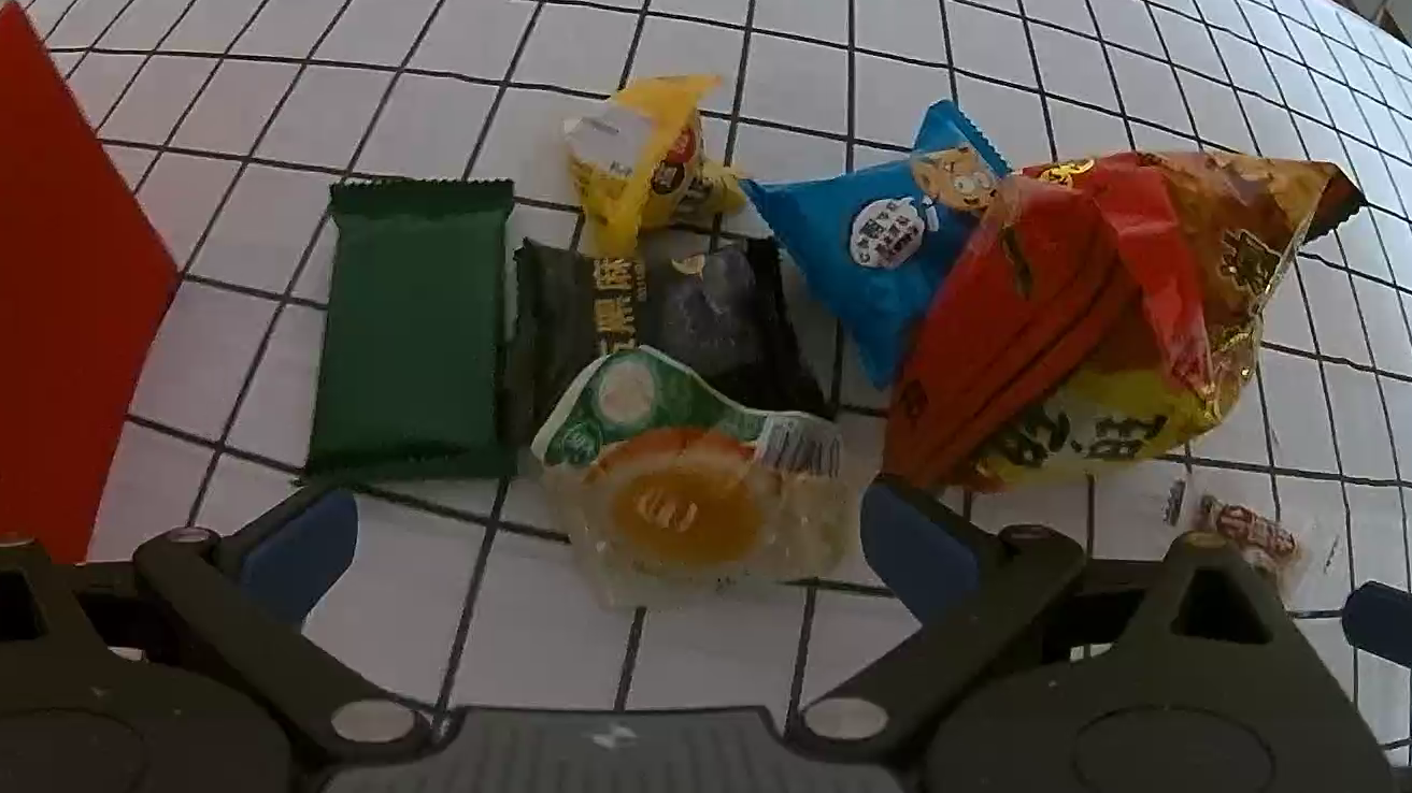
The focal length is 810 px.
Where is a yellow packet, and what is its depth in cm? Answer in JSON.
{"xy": [640, 164], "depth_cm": 19.6}
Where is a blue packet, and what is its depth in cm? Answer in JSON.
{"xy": [873, 238], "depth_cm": 18.4}
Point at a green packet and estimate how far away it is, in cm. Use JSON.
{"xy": [413, 354], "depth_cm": 19.4}
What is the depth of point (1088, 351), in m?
0.113
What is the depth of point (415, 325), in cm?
19.8
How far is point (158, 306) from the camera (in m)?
0.207
